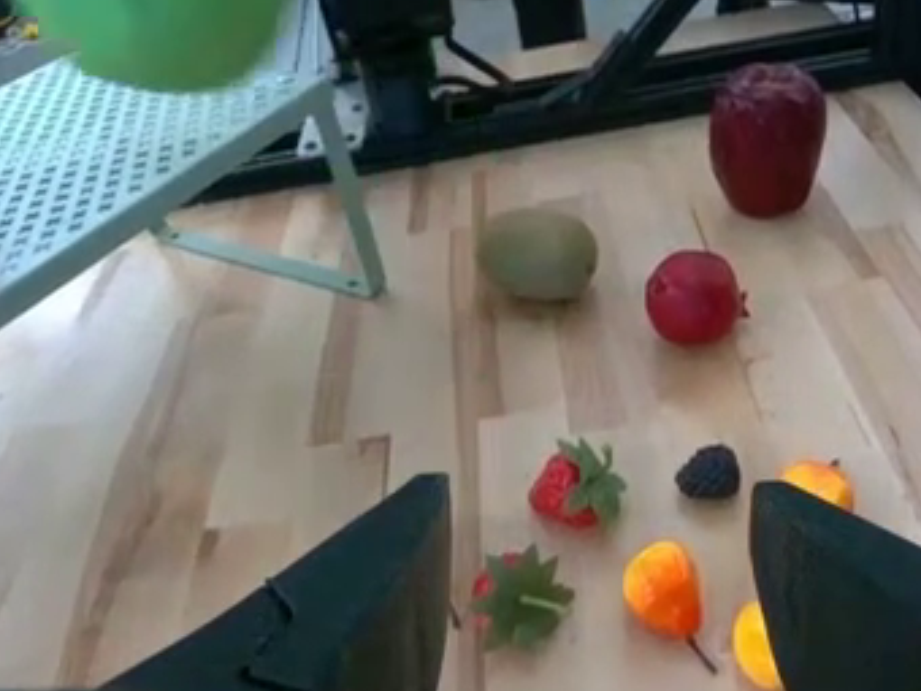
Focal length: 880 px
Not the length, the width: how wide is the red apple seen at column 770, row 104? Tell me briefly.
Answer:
About 0.061 meters, judging by the image.
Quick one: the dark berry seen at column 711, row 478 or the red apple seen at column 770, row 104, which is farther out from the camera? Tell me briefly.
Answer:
It's the red apple.
